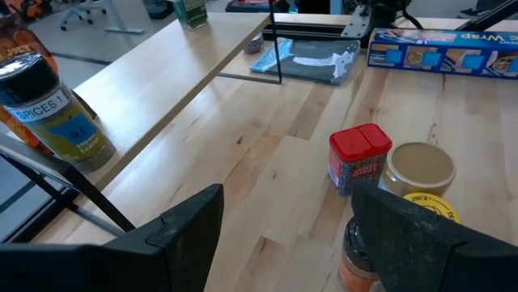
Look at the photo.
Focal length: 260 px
From the camera's view, the gold-lidded jar at pixel (419, 170) is located, with respect to the hand, on the right.
Which way the gold-lidded jar at pixel (419, 170) moves to reach the black-lidded jar at pixel (38, 100), left or right in the image: left.
Gripper direction (vertical, image) to get away from the black-lidded jar at pixel (38, 100): down.
